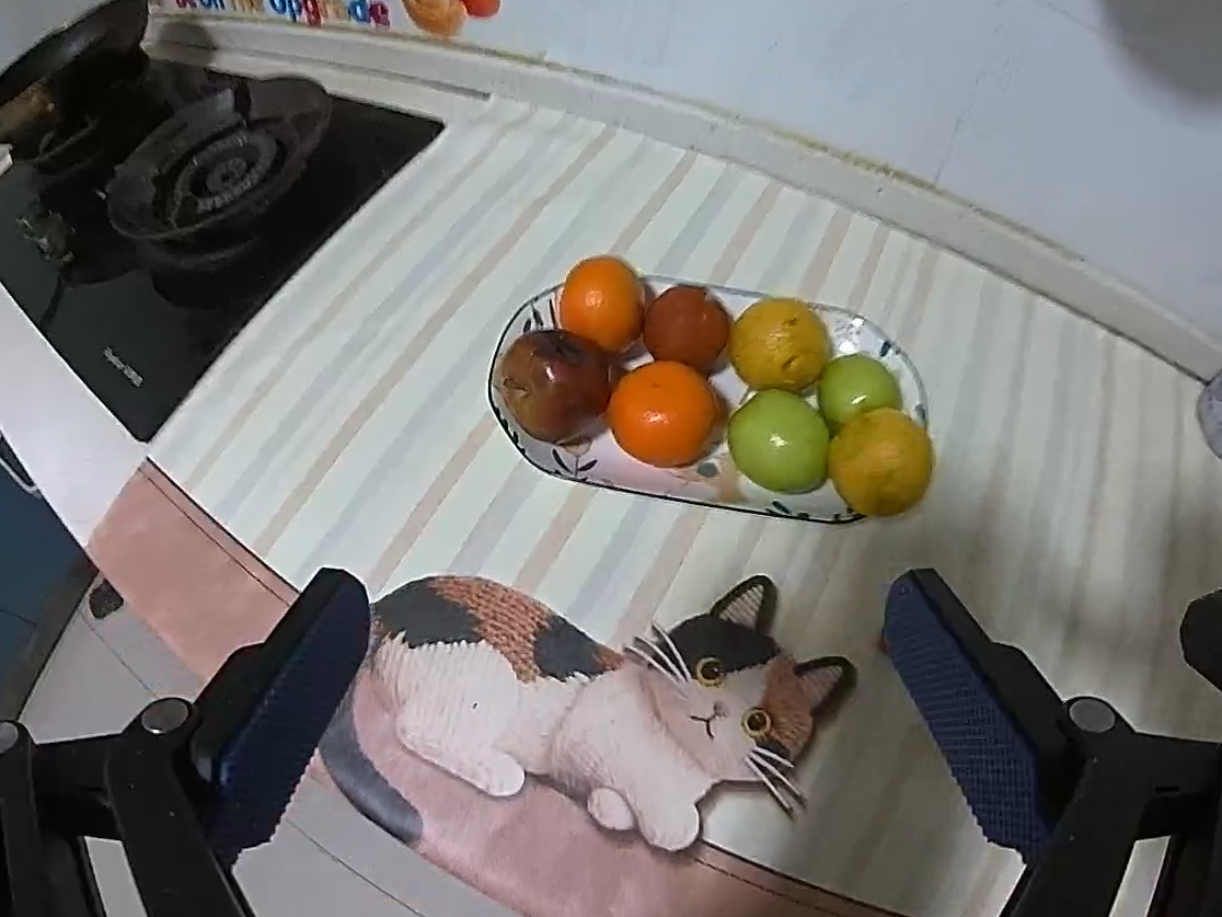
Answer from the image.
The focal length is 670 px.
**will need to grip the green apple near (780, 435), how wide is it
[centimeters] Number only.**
5.6

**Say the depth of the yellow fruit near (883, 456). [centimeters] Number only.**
33.2

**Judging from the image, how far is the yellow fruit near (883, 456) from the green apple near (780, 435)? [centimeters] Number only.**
6.0

